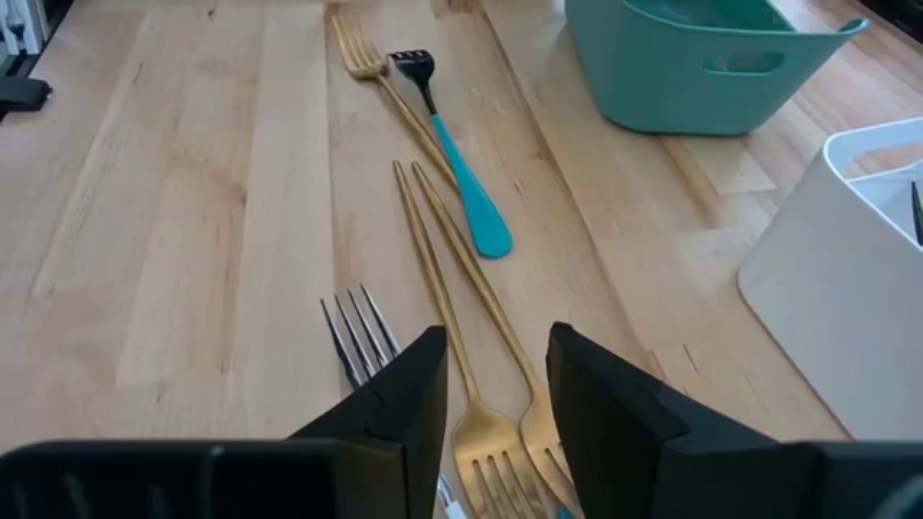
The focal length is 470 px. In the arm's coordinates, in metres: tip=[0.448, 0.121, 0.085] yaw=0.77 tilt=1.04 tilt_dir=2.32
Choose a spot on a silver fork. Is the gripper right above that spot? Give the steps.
Silver fork: pixel (348, 369)
Where the gripper would land: (476, 458)
Gap right in the picture: about -0.054 m
Gap up in the picture: about 0.036 m
Picture right, in the arm's axes = (cos(yaw), sin(yaw)) = (cos(0.77), sin(0.77)) = (0.718, 0.696)
Picture up, in the arm's axes = (-sin(yaw), cos(yaw)) = (-0.696, 0.718)
Move = gap right * picture right + gap up * picture up = -0.054 * (0.718, 0.696) + 0.036 * (-0.696, 0.718) = (-0.064, -0.012) m
Goal = tip + move = (0.448, 0.121) + (-0.064, -0.012) = (0.384, 0.109) m
Length of the move = sqrt((-0.064)^2 + (-0.012)^2) = 0.065 m
Lined up (within 0.02 m)? 0.065 >= 0.02, so no
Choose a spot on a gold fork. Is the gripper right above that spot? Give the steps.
Gold fork: pixel (485, 437)
Where the gripper would land: (476, 458)
Gap right in the picture: about 0.004 m
Gap up in the picture: about 0.009 m
Picture right, in the arm's axes = (cos(yaw), sin(yaw)) = (cos(0.77), sin(0.77)) = (0.718, 0.696)
Picture up, in the arm's axes = (-sin(yaw), cos(yaw)) = (-0.696, 0.718)
Move = gap right * picture right + gap up * picture up = 0.004 * (0.718, 0.696) + 0.009 * (-0.696, 0.718) = (-0.003, 0.009) m
Goal = tip + move = (0.448, 0.121) + (-0.003, 0.009) = (0.445, 0.130) m
Length of the move = sqrt((-0.003)^2 + 0.009^2) = 0.009 m
Lined up (within 0.02 m)? 0.009 < 0.02, so yes
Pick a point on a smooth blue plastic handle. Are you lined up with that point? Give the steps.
Smooth blue plastic handle: pixel (492, 235)
Where the gripper would land: (476, 458)
Gap right in the picture: about 0.011 m
Gap up in the picture: about 0.113 m
Picture right, in the arm's axes = (cos(yaw), sin(yaw)) = (cos(0.77), sin(0.77)) = (0.718, 0.696)
Picture up, in the arm's axes = (-sin(yaw), cos(yaw)) = (-0.696, 0.718)
Move = gap right * picture right + gap up * picture up = 0.011 * (0.718, 0.696) + 0.113 * (-0.696, 0.718) = (-0.071, 0.089) m
Goal = tip + move = (0.448, 0.121) + (-0.071, 0.089) = (0.377, 0.210) m
Length of the move = sqrt((-0.071)^2 + 0.089^2) = 0.114 m
Lined up (within 0.02 m)? 0.114 >= 0.02, so no
